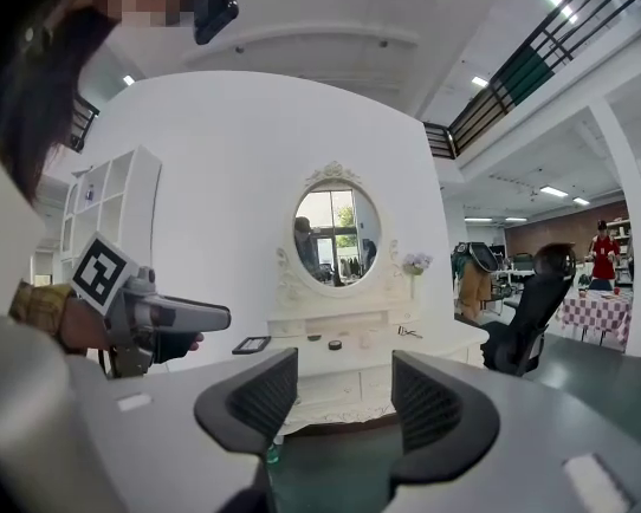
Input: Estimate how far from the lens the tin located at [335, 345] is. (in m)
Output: 0.578 m.
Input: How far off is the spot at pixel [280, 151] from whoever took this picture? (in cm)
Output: 95.0 cm.
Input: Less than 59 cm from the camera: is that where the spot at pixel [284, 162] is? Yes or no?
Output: No.
